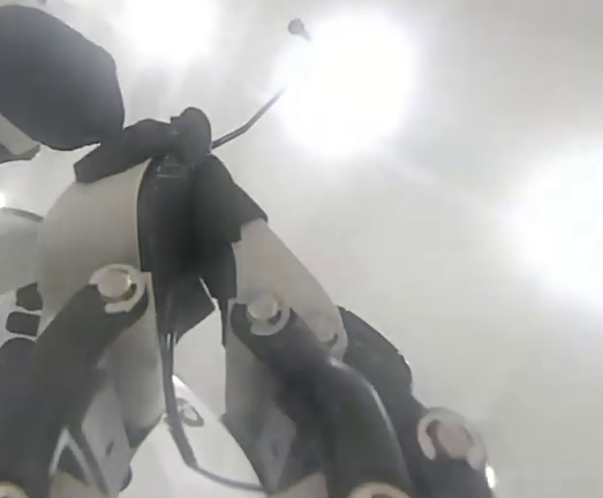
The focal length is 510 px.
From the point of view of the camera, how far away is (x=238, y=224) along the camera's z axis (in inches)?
4.46

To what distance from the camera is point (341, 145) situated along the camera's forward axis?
4565 millimetres

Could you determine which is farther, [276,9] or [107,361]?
[276,9]

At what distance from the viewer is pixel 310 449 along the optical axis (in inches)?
3.23

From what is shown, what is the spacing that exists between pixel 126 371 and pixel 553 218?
4.259m

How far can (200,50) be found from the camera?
5.033m

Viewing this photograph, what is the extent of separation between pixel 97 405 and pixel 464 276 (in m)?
4.423

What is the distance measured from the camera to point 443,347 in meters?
4.527

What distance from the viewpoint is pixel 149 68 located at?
5.197 m

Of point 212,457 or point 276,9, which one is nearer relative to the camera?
point 212,457

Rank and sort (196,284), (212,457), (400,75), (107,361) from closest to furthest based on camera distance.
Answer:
(107,361) → (196,284) → (212,457) → (400,75)

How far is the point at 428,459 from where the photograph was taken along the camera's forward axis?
80 millimetres

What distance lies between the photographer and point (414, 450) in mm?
81

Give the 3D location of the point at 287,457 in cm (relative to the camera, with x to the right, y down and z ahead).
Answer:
(-0.4, 3.2, 8.7)

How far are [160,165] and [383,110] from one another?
445.0cm

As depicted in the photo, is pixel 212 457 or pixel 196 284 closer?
pixel 196 284

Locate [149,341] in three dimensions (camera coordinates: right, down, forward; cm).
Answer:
(-2.8, 1.6, 9.2)

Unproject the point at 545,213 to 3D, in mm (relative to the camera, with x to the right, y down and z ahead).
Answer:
(1623, -296, 4004)

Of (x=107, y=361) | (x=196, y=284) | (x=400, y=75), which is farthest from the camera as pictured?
(x=400, y=75)

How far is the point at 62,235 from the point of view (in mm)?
106

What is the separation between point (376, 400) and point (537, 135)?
422.0cm

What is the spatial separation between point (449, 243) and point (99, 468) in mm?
4397

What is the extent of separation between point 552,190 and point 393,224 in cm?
112.4
